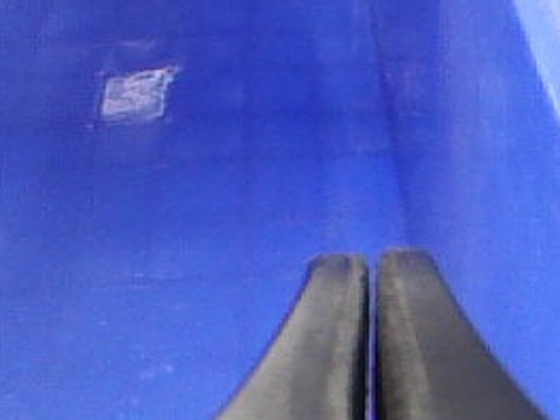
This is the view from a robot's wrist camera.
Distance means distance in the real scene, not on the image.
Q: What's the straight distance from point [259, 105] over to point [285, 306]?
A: 0.113 m
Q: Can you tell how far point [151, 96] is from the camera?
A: 0.453 m
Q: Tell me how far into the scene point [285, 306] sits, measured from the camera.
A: 0.363 m
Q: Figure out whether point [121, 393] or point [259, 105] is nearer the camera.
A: Point [121, 393]
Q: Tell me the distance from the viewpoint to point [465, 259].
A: 0.265 m
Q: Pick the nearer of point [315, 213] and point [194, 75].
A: Point [315, 213]
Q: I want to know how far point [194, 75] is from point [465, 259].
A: 0.228 m
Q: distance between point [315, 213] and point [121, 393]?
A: 0.098 m
